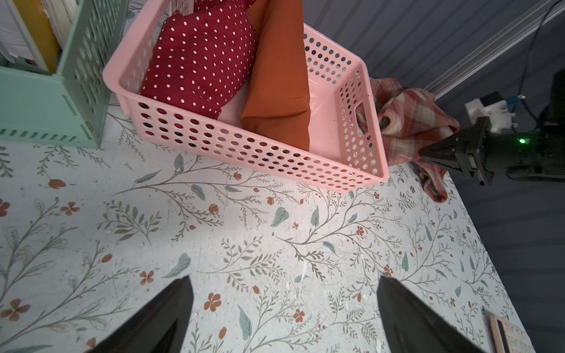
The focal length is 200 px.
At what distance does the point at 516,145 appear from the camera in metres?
0.290

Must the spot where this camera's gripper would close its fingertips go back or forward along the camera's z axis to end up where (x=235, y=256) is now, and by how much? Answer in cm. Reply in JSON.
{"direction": "forward", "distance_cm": 13.7}

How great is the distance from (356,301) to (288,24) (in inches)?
16.24

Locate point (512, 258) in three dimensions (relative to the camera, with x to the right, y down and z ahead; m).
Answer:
(0.569, 0.190, 0.486)

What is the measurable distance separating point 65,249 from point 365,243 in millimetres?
367

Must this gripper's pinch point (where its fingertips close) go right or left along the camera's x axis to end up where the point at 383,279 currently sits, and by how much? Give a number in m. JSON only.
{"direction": "right", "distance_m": 0.047}

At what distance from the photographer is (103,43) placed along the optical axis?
0.217 m

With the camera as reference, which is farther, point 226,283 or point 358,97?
point 358,97

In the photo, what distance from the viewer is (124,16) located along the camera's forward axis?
0.280 metres

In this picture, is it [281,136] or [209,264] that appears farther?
[281,136]

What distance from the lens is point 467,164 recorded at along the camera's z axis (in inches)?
13.23

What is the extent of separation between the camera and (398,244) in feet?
1.181

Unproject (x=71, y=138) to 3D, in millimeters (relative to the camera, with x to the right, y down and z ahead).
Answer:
(-205, -34, 192)

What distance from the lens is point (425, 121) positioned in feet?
1.365

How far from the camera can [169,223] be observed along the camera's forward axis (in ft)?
0.708

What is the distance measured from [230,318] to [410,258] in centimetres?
32.5

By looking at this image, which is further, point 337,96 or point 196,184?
point 337,96

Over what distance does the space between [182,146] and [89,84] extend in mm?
96

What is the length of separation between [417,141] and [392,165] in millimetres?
77

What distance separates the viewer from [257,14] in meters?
0.320

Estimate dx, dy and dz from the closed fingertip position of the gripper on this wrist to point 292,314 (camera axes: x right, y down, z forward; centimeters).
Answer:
(1.3, 10.5, 14.1)

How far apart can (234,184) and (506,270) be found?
2.295ft

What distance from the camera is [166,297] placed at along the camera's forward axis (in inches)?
3.22

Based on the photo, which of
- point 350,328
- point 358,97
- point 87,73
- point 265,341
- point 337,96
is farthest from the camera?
point 337,96

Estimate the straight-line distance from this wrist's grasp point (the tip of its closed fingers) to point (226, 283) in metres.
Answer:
0.150

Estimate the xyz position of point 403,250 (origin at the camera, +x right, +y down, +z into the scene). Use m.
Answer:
(0.222, 0.127, 0.359)

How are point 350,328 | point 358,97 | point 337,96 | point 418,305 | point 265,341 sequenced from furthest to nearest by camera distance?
point 337,96 > point 358,97 > point 350,328 > point 265,341 > point 418,305
